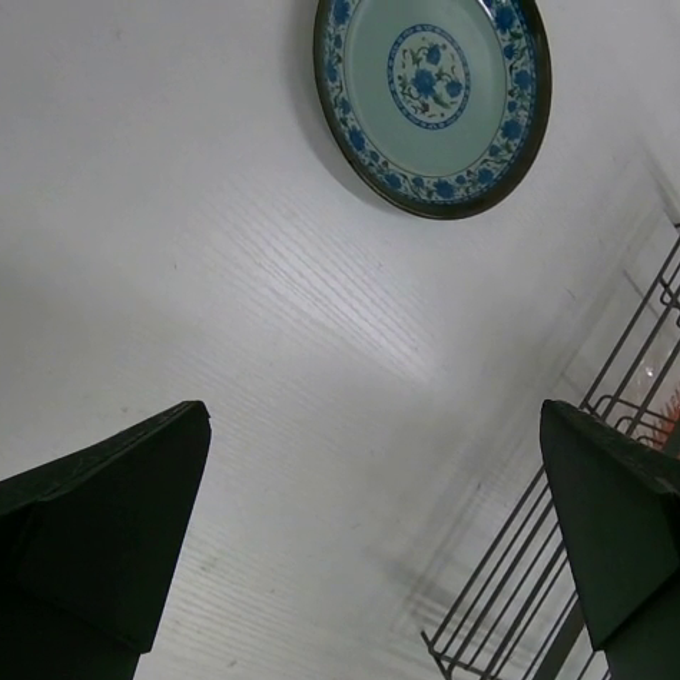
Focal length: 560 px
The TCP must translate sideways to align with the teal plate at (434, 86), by 3 centimeters right.
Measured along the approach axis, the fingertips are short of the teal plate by 22 centimeters.
